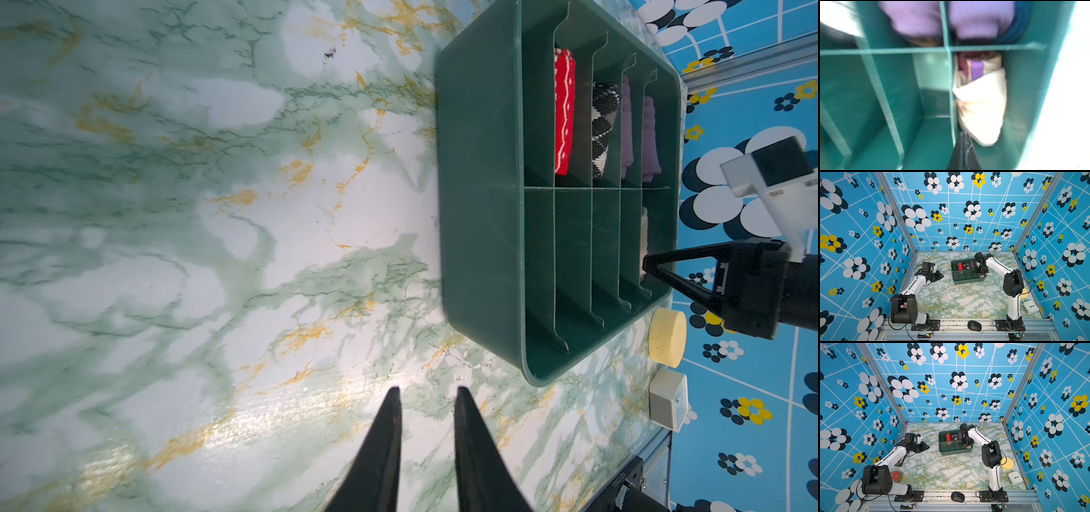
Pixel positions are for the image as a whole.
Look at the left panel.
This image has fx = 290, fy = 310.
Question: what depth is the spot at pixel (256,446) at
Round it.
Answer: 16 cm

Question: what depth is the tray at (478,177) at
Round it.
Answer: 19 cm

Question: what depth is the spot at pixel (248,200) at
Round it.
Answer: 15 cm

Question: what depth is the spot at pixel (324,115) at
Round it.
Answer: 18 cm

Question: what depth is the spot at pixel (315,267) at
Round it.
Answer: 18 cm

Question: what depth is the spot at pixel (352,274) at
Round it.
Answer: 19 cm

